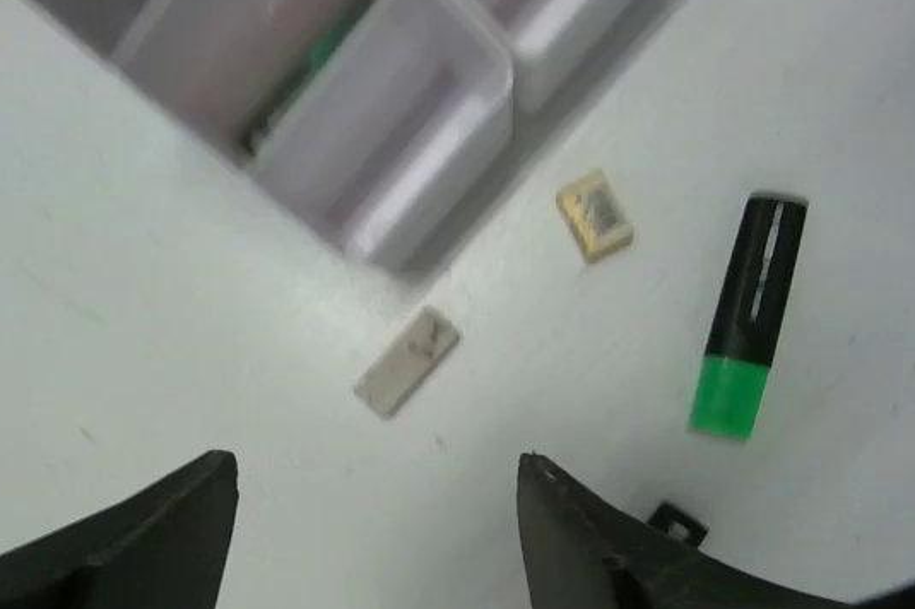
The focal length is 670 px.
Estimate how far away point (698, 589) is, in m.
0.074
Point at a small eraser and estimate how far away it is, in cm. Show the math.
Location: (590, 207)
Endpoints: (577, 182), (612, 250)
Span in pixels = √((612 − 577)² + (250 − 182)²) = 76 px
Real span ≈ 3.4 cm
Depth = focal length × real span / span in pixels = 670 × 3.4 / 76 = 30.0 cm
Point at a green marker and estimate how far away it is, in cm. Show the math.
Location: (749, 310)
Endpoints: (719, 434), (779, 195)
Span in pixels = √((779 − 719)² + (434 − 195)²) = 246 px
Real span ≈ 10.3 cm
Depth = focal length × real span / span in pixels = 670 × 10.3 / 246 = 28.1 cm
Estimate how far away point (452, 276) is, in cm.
31.8
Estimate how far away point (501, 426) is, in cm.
32.0
